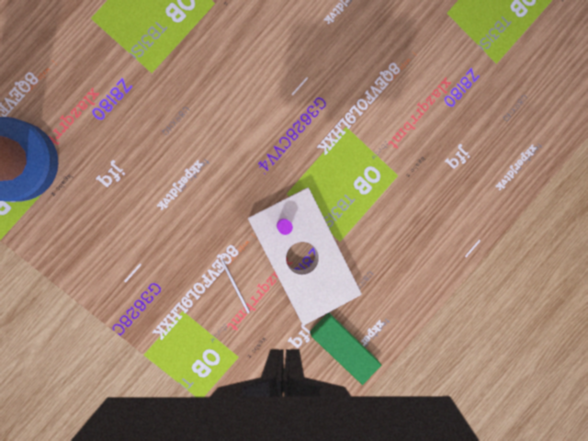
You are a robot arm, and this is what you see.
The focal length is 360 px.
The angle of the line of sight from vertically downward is 6°.
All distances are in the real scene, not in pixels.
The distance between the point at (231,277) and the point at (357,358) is 0.178 metres.
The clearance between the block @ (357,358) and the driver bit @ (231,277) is 0.076 metres.
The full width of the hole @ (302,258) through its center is 0.038 metres.
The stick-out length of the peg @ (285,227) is 0.033 metres.
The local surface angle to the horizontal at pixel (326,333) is 0°.
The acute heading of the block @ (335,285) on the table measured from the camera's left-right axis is 63°.
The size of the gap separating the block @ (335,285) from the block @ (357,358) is 0.009 metres.
